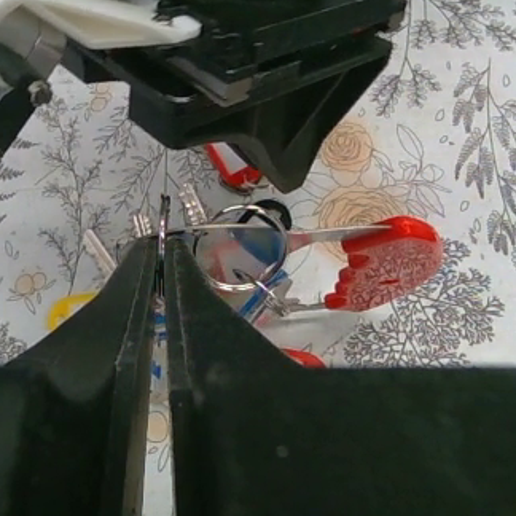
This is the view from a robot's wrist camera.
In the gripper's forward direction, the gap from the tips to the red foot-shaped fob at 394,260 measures 0.014 m.
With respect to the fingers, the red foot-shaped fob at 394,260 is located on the right.
